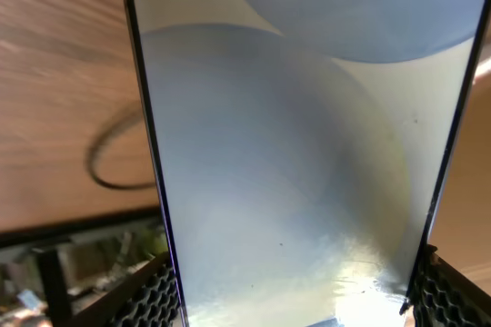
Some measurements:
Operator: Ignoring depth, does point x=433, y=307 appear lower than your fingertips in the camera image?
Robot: Yes.
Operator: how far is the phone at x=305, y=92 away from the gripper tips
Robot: Roughly 2.3 inches.
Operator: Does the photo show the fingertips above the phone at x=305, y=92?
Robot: No.
